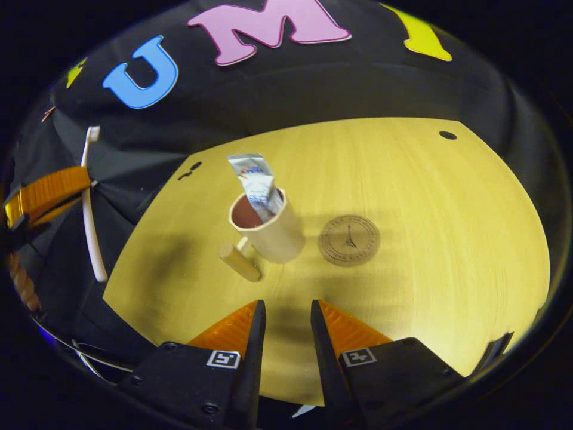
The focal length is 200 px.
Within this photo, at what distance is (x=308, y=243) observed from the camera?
29.2 centimetres

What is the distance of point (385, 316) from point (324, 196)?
25.0 cm

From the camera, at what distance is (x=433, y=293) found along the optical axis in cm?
17.0

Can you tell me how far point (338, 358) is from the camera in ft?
0.22

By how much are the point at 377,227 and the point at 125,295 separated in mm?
625

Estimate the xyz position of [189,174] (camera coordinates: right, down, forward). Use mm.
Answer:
(-367, -177, 650)

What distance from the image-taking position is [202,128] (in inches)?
24.18

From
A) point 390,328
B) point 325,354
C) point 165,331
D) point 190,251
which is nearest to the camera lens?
point 325,354

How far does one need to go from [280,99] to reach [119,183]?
81.5cm

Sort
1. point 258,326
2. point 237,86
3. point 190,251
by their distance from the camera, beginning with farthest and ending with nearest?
point 237,86 > point 190,251 > point 258,326

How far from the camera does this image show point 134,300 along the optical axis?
1.047 ft

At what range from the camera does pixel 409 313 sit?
169 millimetres

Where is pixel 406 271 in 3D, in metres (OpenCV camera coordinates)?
(0.160, 0.082, 0.208)

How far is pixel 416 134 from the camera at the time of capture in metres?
0.39

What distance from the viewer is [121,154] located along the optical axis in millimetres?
563

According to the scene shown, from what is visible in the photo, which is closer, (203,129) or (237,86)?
(237,86)

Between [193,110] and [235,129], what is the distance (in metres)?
0.18

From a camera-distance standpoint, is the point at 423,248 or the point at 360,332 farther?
the point at 423,248

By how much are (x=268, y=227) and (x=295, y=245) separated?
6.8cm

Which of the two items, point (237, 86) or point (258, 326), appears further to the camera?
point (237, 86)

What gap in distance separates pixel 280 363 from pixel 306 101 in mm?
697

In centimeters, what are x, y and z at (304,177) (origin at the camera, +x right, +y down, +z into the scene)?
(3.8, -9.1, 40.6)

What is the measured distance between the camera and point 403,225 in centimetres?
25.3
